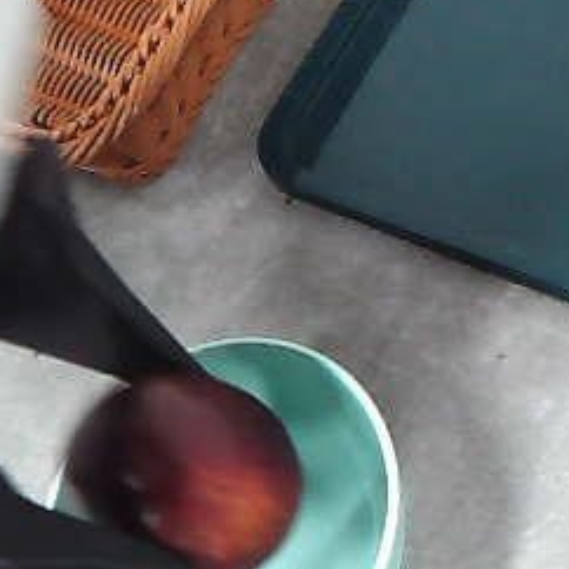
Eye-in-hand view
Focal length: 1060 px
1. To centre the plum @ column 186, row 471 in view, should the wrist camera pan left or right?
Left.
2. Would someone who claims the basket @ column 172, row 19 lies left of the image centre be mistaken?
No.
